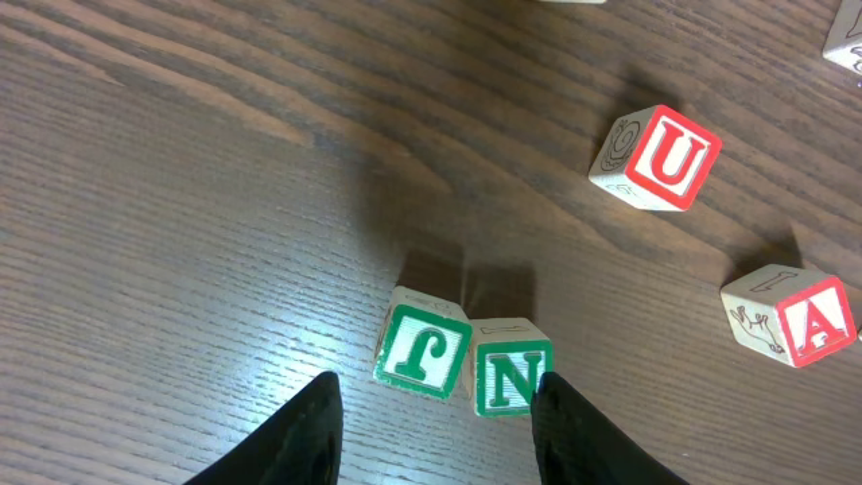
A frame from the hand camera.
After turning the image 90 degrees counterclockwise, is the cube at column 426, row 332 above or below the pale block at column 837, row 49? below
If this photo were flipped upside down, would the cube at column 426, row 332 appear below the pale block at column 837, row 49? no
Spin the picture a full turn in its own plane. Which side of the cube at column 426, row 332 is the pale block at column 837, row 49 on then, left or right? right
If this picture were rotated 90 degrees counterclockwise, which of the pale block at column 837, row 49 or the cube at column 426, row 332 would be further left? the pale block
